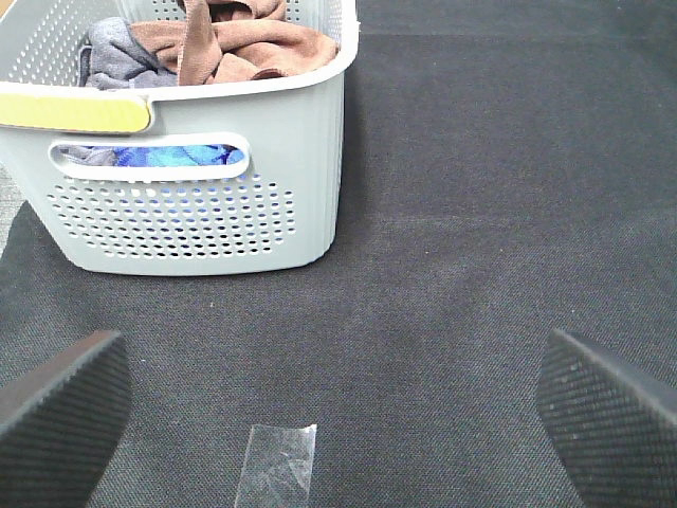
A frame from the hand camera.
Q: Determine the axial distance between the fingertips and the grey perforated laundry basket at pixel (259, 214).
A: 10.1 in in the pointing direction.
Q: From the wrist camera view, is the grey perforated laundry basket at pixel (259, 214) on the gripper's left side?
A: yes
